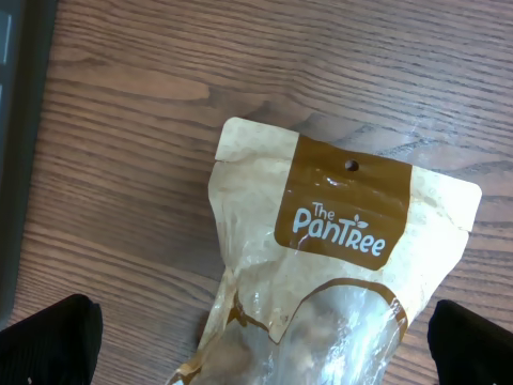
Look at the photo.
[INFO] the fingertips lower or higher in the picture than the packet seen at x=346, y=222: Lower.
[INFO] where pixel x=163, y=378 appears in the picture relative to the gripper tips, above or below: Below.
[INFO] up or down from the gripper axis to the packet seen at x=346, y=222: Down.
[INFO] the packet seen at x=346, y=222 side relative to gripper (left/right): Right.
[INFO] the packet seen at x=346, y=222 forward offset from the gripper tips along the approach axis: 0.088 m.
